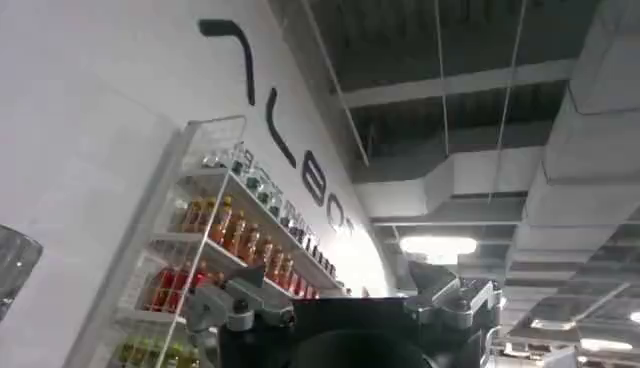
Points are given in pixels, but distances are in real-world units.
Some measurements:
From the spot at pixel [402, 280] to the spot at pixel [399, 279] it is 0.07 m.
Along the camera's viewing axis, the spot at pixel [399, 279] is 5.45 m out.
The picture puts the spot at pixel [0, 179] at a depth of 0.80 m.
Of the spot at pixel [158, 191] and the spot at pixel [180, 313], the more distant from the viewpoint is the spot at pixel [158, 191].
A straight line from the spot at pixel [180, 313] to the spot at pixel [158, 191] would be 0.46 m long.
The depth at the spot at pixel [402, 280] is 5.49 m.
